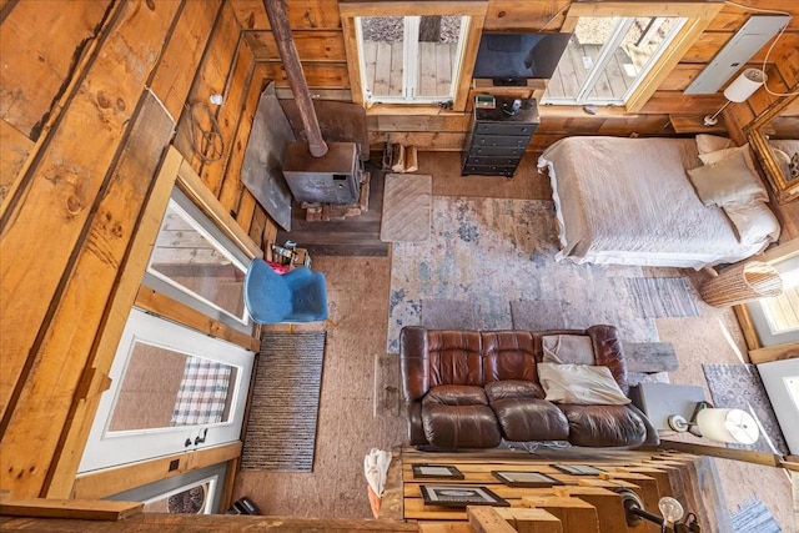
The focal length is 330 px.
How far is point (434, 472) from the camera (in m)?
1.674
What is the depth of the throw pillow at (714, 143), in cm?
329.1
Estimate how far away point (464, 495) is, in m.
1.267
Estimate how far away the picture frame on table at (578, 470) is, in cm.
173.4
